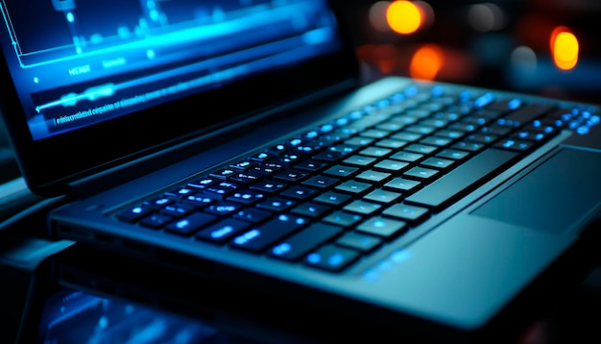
Say the depth of the laptop keyboard. (Unit: cm)
Answer:
46.4 cm
Seen from the camera, which is farther off, the spacebar or point x=281, y=290?
Answer:
the spacebar
Would you say point x=152, y=89 sits under 100 cm away from the camera? Return a boolean.
Answer:
true
distance from the spacebar at x=461, y=179 to the laptop keyboard at x=357, y=178 (cm)?
Answer:
4.8 cm
Quick one: depth of point x=202, y=256 (cm)?
Answer:
40.0 cm
Checking: how far is point x=85, y=123 from my camera right now (cm)?
Answer:
47.8 cm
From point x=281, y=290, how far is point x=85, y=123 (cm)?
Answer:
15.1 cm
